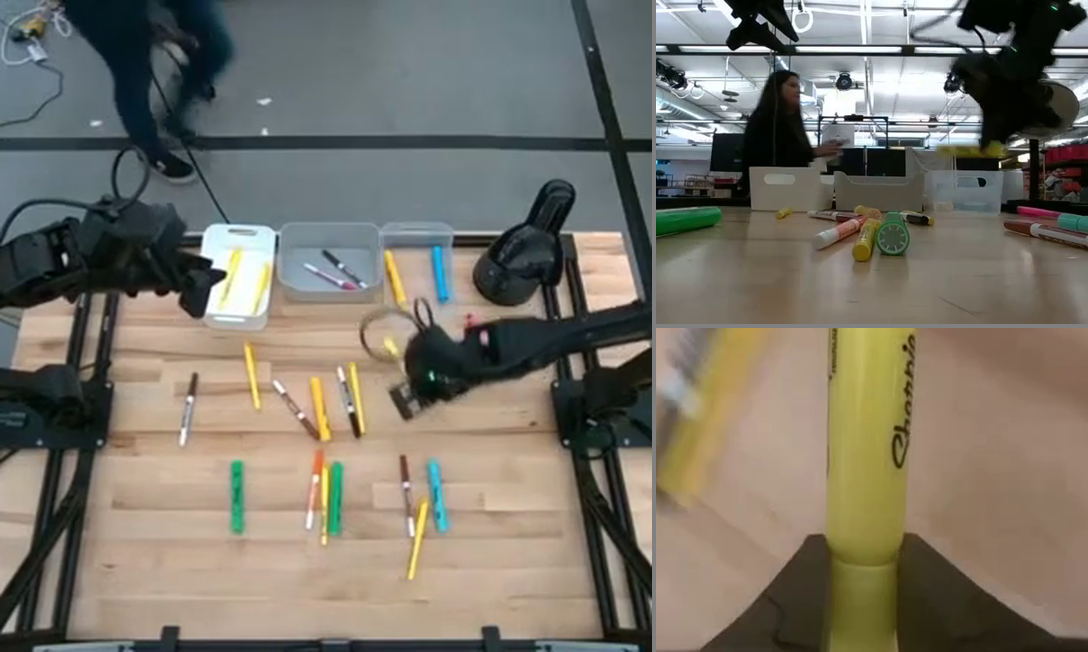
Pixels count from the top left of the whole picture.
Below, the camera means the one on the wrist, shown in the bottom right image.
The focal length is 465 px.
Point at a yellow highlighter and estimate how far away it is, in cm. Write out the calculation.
Position in the image: (868, 403)
Endpoints: (828, 445), (908, 447)
Size in pixels = √((908 − 828)² + (447 − 445)²) = 80 px
Real size ≈ 1.5 cm
Distance from the camera = focal length × real size / size in pixels = 465 × 1.5 / 80 = 8.7 cm
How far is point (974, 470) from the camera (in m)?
0.186
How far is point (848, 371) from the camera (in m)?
0.086
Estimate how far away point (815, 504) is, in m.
0.204
